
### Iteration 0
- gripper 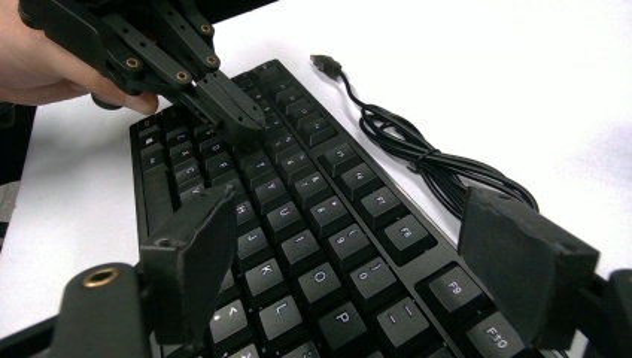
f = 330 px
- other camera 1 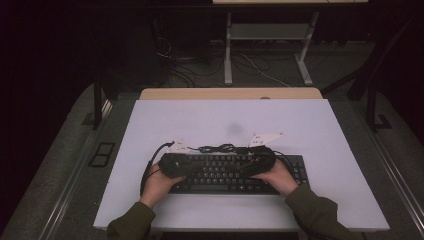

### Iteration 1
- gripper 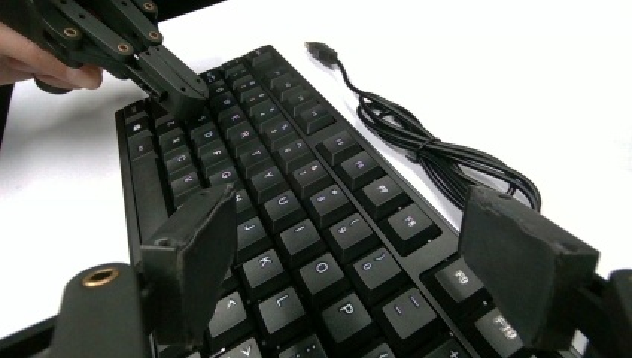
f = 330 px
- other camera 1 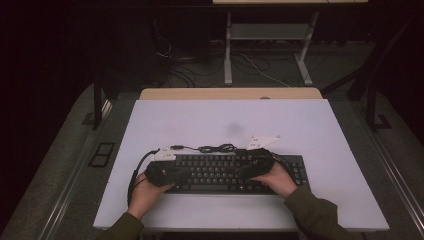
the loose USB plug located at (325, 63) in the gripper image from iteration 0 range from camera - 264 mm
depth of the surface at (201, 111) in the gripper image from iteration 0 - 177 mm
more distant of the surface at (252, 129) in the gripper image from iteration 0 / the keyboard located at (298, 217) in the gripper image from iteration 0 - The surface at (252, 129) in the gripper image from iteration 0
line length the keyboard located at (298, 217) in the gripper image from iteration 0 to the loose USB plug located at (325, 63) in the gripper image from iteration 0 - 160 mm
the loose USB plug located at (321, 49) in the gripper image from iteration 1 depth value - 258 mm
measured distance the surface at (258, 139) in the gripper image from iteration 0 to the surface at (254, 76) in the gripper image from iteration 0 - 81 mm
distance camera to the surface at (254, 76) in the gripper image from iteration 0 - 257 mm
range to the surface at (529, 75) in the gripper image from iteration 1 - 213 mm
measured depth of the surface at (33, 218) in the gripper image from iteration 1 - 196 mm
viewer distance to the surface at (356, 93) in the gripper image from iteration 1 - 212 mm
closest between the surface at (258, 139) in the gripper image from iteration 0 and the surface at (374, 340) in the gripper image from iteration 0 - The surface at (374, 340) in the gripper image from iteration 0
